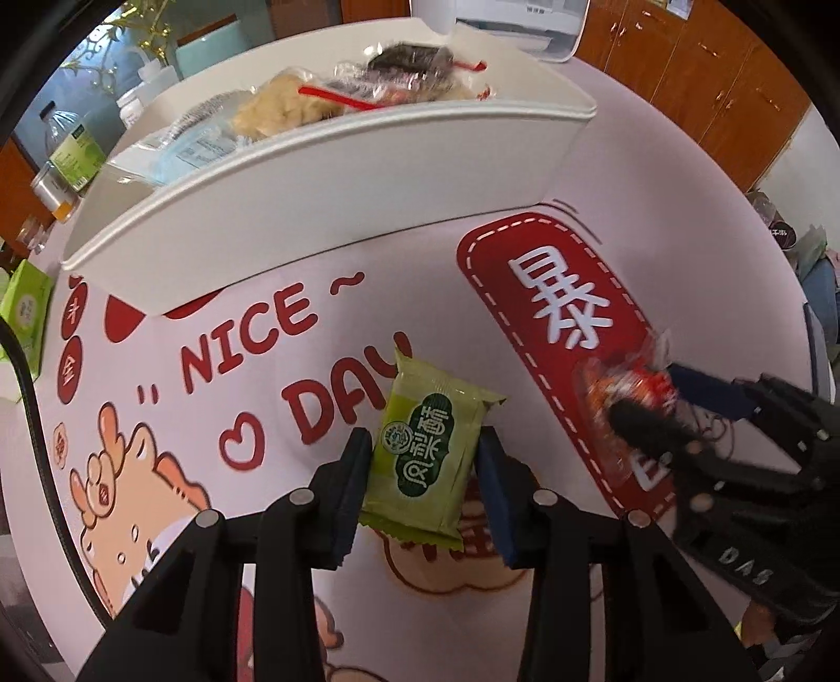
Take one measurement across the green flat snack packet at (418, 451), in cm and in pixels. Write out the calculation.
Real span ≈ 3.6 cm
Edge pixels: (376, 439), (472, 467)
Span in pixels = √((472 − 376)² + (467 − 439)²) = 100 px
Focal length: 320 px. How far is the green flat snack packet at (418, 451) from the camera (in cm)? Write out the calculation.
Depth = focal length × real span ÷ span in pixels = 320 × 3.6 ÷ 100 = 11.5 cm
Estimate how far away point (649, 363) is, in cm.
13.3
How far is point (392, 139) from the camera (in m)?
0.116
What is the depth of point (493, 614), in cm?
11.8
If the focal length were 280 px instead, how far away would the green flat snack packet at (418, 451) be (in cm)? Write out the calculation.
Depth = focal length × real span ÷ span in pixels = 280 × 3.6 ÷ 100 = 10.1 cm
